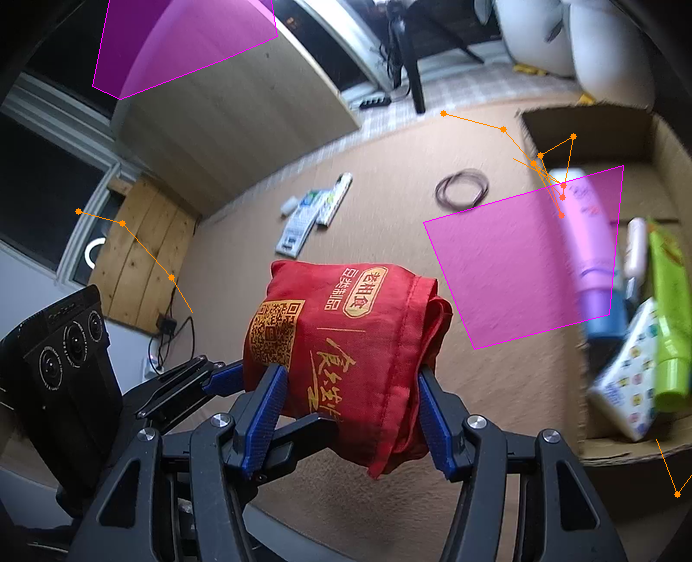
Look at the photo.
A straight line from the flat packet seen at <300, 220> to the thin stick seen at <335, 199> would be 6.3 cm long.
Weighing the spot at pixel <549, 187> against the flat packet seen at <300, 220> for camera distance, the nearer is the spot at pixel <549, 187>.
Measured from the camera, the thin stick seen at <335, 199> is 33.6 cm away.
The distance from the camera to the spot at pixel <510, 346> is 16.9 cm.
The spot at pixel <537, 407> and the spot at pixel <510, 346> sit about 5.1 cm from each other.
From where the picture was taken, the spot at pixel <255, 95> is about 35.0 cm away.
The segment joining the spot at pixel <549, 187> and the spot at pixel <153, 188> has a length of 93.2 cm.
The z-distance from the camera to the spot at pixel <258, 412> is 8.3 cm.
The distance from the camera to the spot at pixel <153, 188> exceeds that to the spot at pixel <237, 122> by 21.3 cm.
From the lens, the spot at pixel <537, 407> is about 14.2 cm away.
